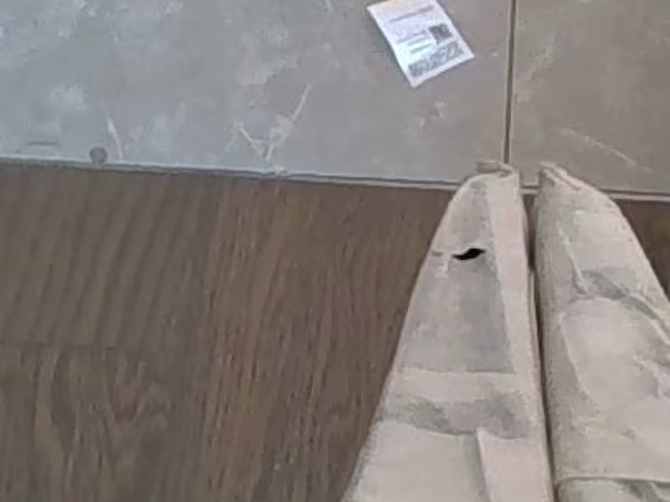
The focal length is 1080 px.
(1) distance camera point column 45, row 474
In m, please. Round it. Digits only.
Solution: 0.68
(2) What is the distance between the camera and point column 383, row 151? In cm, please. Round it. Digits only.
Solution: 75
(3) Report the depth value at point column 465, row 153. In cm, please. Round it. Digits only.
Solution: 74
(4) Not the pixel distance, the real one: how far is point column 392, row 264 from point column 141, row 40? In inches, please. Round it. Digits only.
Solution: 10
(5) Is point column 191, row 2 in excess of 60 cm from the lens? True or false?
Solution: true
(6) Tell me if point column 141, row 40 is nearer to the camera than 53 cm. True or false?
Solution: false
